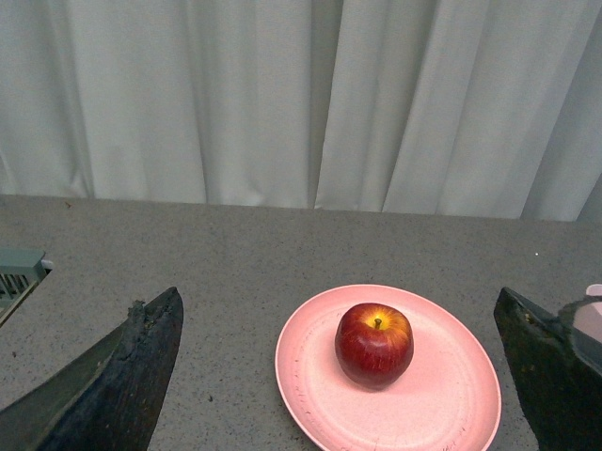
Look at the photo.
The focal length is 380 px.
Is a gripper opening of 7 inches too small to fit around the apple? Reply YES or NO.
NO
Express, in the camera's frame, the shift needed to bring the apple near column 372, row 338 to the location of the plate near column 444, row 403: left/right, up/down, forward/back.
3.1 inches right, 2.9 inches down, 1.0 inches forward
